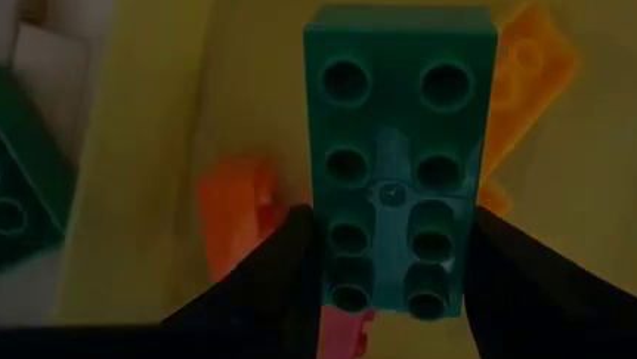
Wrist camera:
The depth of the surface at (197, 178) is 196 millimeters.
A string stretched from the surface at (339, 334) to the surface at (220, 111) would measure 96 millimeters.
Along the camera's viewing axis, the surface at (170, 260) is 205 millimeters out.
